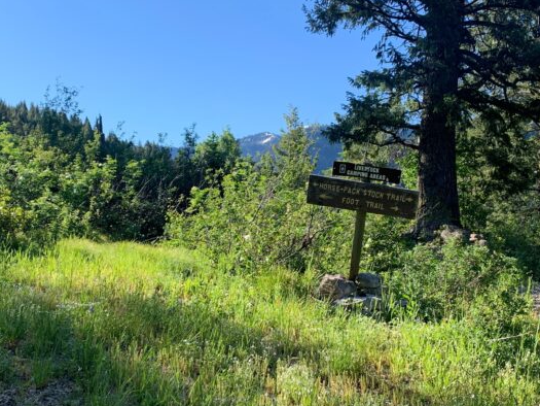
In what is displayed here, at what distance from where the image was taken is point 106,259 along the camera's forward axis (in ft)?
27.6

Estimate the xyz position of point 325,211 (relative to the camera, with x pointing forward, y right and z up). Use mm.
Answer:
(9481, 956, -166)

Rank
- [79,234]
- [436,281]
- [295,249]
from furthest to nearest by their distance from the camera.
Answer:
[79,234], [295,249], [436,281]

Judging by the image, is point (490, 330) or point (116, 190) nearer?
point (490, 330)

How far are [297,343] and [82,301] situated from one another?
242 cm

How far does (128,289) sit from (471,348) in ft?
12.8

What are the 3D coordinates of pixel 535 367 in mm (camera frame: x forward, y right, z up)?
(5121, 2494, -1550)

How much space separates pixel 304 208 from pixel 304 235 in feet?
1.80

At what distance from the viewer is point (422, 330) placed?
5645mm

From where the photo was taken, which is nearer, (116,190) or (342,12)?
(342,12)

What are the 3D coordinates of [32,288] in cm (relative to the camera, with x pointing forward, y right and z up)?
(622, -274, -98)

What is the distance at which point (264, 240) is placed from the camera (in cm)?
871

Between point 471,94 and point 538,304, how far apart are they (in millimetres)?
5630

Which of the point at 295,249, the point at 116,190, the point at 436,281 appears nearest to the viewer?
the point at 436,281

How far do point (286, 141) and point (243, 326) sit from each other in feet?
23.7

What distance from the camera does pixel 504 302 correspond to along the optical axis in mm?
6266

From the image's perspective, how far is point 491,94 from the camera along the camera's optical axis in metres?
14.1

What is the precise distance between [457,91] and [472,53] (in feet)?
2.96

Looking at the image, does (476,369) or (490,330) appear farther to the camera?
(490,330)

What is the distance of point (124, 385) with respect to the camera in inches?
156

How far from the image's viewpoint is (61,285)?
21.2 feet

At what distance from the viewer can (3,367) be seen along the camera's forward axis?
4.17m

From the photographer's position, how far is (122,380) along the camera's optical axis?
398cm
